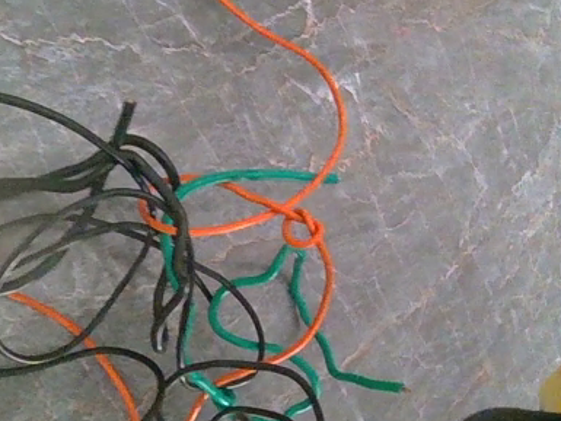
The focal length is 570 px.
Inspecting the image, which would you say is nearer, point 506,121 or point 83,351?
point 83,351

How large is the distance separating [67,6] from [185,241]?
77 mm

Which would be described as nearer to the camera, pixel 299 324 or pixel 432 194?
pixel 299 324

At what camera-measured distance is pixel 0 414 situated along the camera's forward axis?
0.421ft

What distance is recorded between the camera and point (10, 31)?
0.143 metres

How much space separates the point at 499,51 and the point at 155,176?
222 millimetres

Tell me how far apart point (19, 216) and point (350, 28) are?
5.69 inches

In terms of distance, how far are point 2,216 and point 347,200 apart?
4.79 inches

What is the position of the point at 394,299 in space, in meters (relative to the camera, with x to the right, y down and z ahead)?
(0.043, 0.034, 0.224)

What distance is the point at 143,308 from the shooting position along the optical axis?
6.16 inches

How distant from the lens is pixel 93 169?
0.435 ft

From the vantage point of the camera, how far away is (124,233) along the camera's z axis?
144 millimetres

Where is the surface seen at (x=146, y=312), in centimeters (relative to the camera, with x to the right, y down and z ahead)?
(-3.8, 2.9, 15.7)

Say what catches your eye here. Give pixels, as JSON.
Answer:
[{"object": "cables", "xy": [124, 289]}]

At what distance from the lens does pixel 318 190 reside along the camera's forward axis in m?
0.206

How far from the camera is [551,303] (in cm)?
29.9

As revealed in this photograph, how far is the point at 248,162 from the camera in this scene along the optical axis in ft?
0.614

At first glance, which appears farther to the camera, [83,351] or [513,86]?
[513,86]
